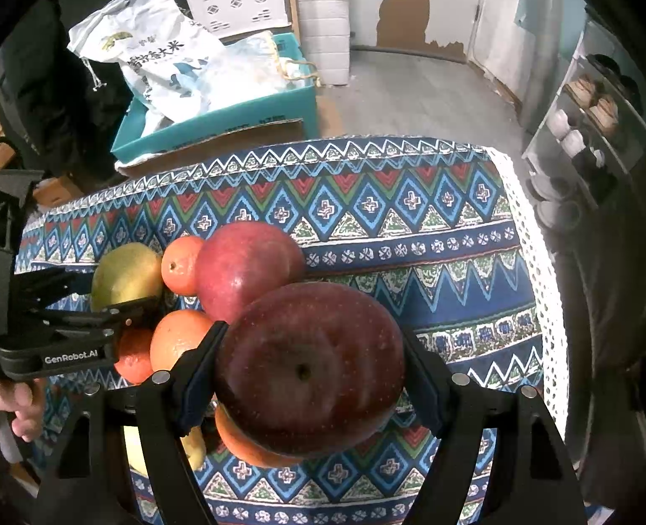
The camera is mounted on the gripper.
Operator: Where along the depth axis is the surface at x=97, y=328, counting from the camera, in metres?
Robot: 0.109 metres.
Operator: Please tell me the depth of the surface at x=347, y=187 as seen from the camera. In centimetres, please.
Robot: It's 21.2 centimetres away.
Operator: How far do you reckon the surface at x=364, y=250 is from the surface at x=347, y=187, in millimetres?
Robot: About 56 millimetres, straight-line.
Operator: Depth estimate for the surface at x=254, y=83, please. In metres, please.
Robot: The depth is 0.324 metres.
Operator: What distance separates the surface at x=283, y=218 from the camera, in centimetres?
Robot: The depth is 21.1 centimetres.
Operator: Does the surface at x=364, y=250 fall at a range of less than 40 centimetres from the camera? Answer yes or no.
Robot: yes
